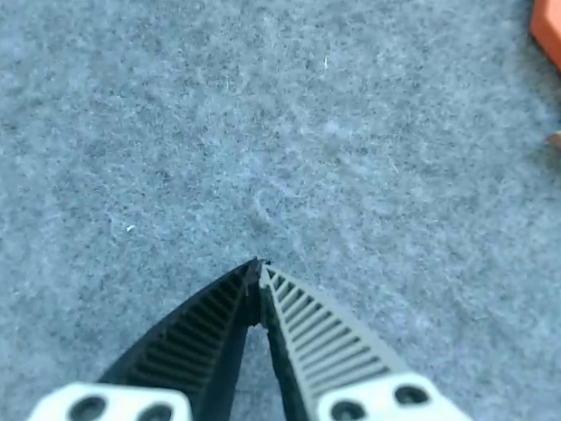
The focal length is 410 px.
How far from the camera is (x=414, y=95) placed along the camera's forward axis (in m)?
0.129

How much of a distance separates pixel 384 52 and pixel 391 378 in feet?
0.320

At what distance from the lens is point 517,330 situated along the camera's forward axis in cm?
12.3

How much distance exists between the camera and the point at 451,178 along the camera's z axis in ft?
0.415

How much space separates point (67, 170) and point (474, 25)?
146 mm

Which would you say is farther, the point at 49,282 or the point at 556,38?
the point at 49,282

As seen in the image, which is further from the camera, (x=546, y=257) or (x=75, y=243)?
(x=75, y=243)

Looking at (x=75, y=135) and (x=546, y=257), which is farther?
(x=75, y=135)

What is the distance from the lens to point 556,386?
121mm

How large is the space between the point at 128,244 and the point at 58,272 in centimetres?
2.8

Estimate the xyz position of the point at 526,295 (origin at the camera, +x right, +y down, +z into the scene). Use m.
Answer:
(0.074, 0.026, 0.123)

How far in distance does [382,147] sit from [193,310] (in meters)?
0.075

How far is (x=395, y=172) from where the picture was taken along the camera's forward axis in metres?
0.128

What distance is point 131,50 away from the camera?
5.48 inches

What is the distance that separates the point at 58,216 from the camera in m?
0.149

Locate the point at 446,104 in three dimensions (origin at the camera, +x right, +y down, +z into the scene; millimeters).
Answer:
(52, -33, 128)

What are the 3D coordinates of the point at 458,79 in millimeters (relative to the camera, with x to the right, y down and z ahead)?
(55, -41, 127)

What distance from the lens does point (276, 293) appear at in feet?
0.379

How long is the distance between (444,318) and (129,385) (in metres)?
0.091

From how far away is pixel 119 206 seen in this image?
0.145 metres

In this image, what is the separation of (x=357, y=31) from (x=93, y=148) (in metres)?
0.097
